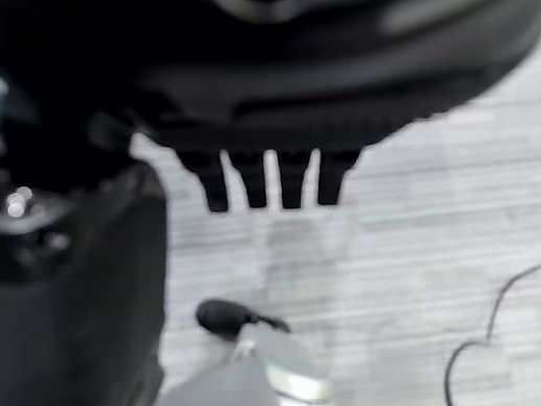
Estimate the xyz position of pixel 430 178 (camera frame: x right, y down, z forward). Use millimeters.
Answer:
(321, -49, 610)

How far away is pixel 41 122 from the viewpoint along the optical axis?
7.6 centimetres

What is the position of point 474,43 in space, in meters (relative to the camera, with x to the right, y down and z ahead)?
(0.034, -0.026, 0.050)

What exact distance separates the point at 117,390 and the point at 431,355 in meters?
0.61

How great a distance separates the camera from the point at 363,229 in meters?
0.61

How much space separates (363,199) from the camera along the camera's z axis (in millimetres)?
621

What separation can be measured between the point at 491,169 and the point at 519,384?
0.41 metres

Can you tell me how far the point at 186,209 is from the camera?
2.190 feet

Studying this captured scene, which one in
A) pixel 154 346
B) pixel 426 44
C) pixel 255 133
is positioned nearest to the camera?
pixel 426 44

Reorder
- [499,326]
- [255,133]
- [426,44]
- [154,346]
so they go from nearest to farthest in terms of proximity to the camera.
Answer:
[426,44] → [255,133] → [154,346] → [499,326]

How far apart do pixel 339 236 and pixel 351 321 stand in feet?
0.53

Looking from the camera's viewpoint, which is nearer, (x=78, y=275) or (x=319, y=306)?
(x=78, y=275)

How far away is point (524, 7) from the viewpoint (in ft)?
0.16

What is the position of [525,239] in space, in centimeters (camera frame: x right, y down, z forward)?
(49.0, 7.1, 56.8)

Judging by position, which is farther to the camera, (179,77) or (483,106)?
(483,106)

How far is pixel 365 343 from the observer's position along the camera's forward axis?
0.58 m

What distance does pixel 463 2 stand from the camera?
45 mm

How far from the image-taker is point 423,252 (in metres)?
0.58

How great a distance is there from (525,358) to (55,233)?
75.1 cm

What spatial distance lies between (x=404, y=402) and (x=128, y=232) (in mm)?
657

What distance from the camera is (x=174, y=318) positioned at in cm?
63.7

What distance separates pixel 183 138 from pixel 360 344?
611 mm

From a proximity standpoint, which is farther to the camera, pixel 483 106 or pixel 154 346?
pixel 483 106
